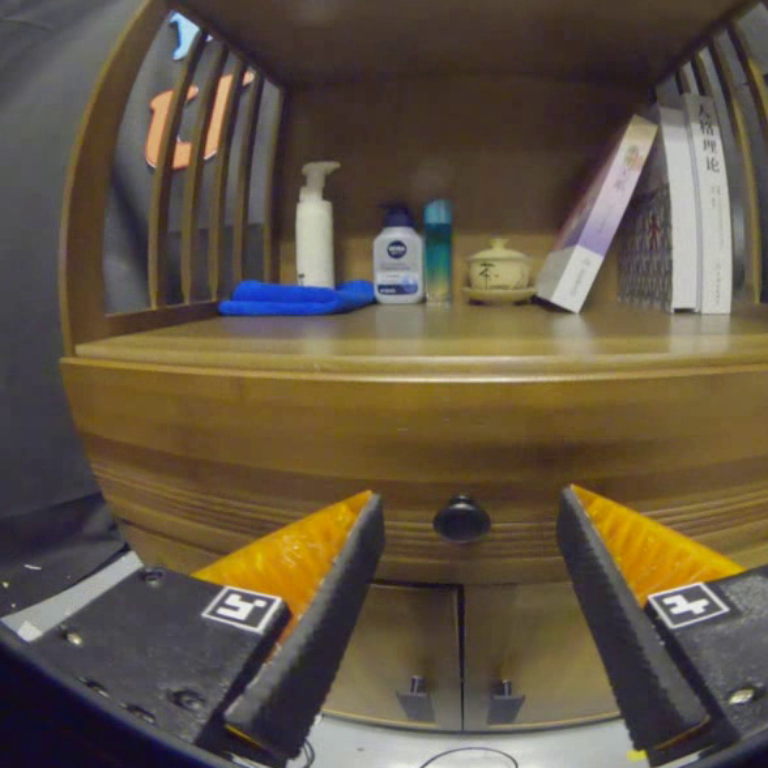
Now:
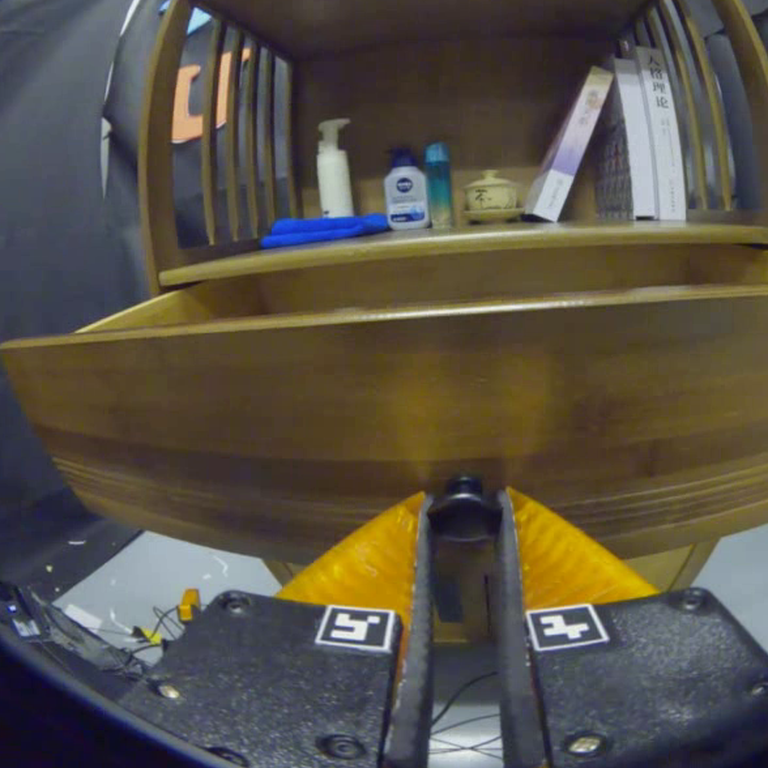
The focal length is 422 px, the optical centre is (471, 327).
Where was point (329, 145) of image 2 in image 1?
[313, 193]
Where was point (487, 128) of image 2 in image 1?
[499, 185]
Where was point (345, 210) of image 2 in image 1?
[323, 275]
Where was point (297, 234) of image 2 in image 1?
[261, 303]
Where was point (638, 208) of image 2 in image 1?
[677, 298]
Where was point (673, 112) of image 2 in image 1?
[724, 178]
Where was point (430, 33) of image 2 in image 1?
[442, 66]
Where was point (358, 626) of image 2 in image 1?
on the gripper
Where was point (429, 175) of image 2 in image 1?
[426, 239]
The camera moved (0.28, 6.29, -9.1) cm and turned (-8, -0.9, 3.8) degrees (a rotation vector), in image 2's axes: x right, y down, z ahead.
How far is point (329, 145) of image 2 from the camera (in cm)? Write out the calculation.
Match in image 1: (313, 193)
Lens distortion: too large to triangulate
Depth ≈ 51.2 cm
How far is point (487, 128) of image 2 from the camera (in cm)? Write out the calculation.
Match in image 1: (499, 185)
Lens distortion: too large to triangulate
Depth ≈ 56.8 cm
